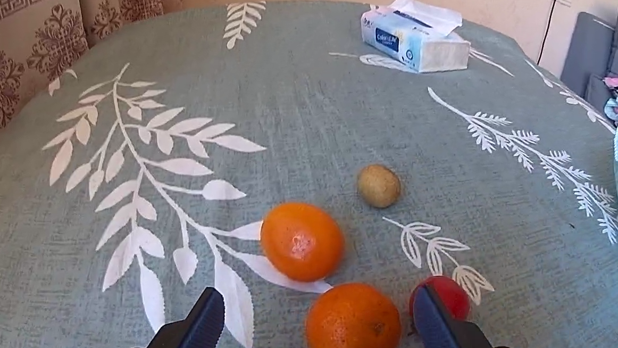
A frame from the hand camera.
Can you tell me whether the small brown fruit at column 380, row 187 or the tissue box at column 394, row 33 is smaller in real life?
small brown fruit
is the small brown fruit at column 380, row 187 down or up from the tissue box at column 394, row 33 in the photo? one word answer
down
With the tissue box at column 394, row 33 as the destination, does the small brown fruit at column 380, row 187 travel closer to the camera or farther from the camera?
farther
